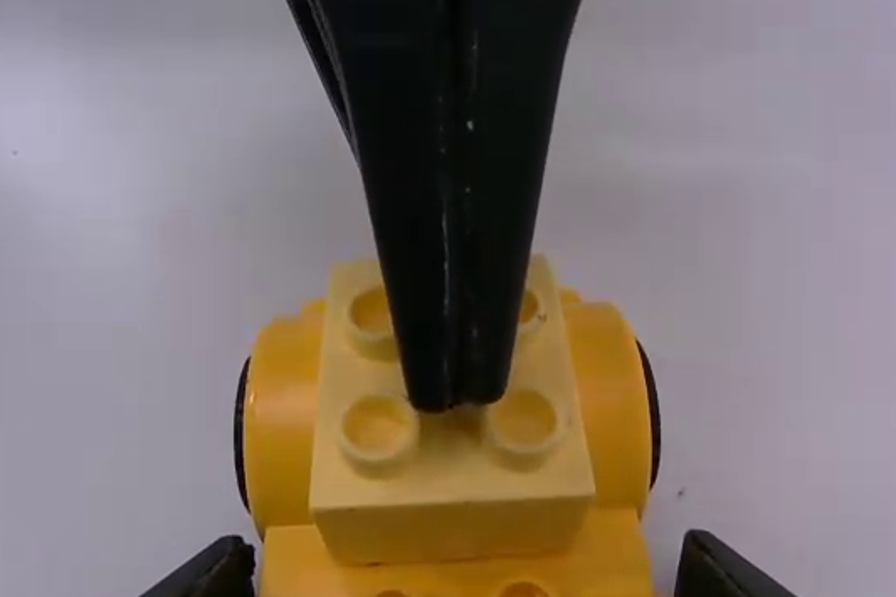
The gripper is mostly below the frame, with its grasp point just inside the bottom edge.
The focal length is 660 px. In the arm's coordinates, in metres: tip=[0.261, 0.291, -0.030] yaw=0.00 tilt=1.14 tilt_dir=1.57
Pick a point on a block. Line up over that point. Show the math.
Block: pixel (488, 481)
Going straight down, the gripper lands at: (467, 572)
Error right in the image ≈ 0.002 m
Error up in the image ≈ 0.000 m
Image right, in the arm's axes = (cos(yaw), sin(yaw)) = (cos(0.00), sin(0.00)) = (1.000, 0.000)
Image up, in the arm's axes = (-sin(yaw), cos(yaw)) = (0.000, 1.000)
Move = error right × image right + error up × image up = 0.002 × (1.000, 0.000) + 0.000 × (0.000, 1.000) = (0.002, 0.000) m
Goal = tip + move = (0.261, 0.291) + (0.002, 0.000) = (0.263, 0.291) m
Length of the move = √(0.002² + 0.000²) = 0.002 m
Already lined up (within 0.02 m)? 0.002 < 0.02, so yes
